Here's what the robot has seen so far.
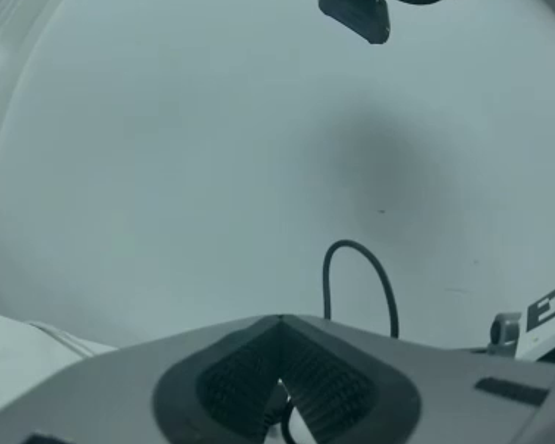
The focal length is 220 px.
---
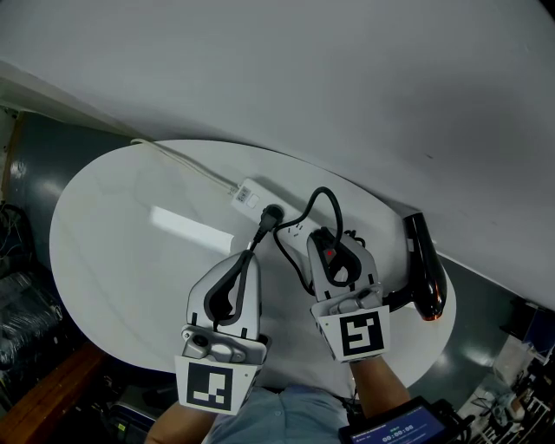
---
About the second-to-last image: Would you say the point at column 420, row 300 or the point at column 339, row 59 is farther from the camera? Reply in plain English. I think the point at column 420, row 300.
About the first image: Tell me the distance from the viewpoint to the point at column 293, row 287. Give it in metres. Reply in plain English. About 0.277 m from the camera.
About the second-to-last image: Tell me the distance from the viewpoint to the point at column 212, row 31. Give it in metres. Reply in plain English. Close to 0.223 m.
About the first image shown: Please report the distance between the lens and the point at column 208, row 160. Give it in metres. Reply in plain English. Around 0.249 m.
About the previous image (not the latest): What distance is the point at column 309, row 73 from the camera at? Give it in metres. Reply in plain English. Estimated at 0.234 m.
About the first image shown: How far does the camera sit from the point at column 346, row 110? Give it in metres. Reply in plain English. It's 0.241 m away.
